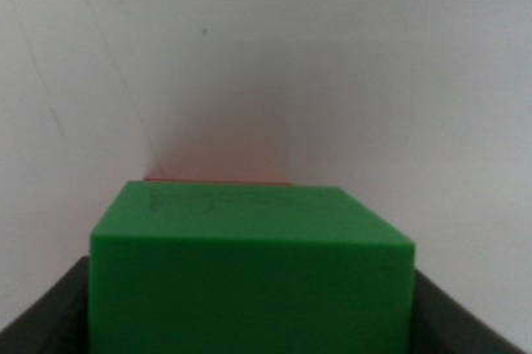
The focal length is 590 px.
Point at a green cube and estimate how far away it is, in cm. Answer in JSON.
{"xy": [252, 275], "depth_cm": 9.8}
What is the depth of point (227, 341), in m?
0.098
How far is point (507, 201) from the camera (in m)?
0.200
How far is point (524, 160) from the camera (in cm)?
20.0
